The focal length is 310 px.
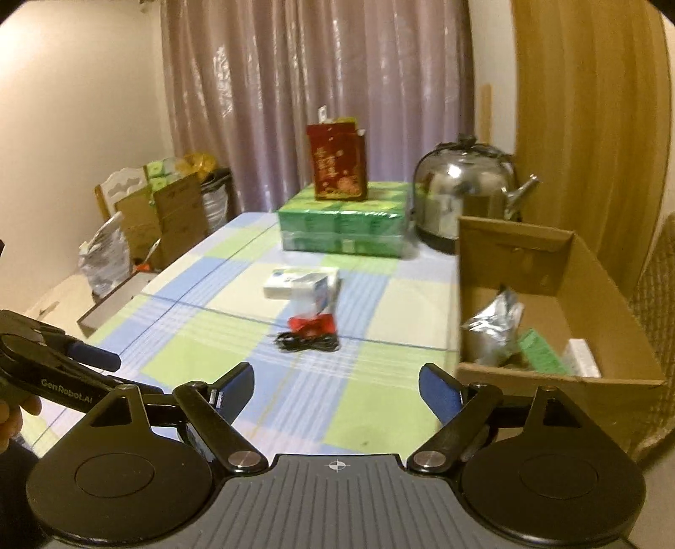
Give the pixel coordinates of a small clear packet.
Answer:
(314,300)

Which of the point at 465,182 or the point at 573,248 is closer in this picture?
the point at 573,248

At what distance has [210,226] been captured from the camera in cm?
160.5

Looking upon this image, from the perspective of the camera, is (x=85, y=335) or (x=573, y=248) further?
(x=85, y=335)

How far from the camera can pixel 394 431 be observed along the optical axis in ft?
1.001

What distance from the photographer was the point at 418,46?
3.664ft

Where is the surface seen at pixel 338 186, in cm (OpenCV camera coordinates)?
(0.5, -21.9, 62.7)

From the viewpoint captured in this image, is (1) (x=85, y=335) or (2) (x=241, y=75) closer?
(1) (x=85, y=335)

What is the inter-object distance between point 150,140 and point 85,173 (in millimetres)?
530

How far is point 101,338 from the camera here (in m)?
0.457

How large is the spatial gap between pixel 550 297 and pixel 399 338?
29.7 centimetres

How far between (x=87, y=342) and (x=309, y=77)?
1.477 metres

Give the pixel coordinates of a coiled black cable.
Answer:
[305, 342]

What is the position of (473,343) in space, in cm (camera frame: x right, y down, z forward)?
(16.0, 5.8, 33.9)

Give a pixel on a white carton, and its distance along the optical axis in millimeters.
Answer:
(584, 359), 294 millimeters

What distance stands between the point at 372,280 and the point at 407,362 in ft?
0.674

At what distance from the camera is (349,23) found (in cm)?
112.9

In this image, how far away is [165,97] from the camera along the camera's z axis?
155.9 centimetres

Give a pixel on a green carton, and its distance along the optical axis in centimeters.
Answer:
(541, 352), 29.7 centimeters

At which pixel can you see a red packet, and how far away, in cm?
[312, 323], 44.2 cm

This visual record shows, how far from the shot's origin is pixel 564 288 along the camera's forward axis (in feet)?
1.428

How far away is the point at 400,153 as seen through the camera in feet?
4.721

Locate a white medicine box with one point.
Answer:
[295,280]
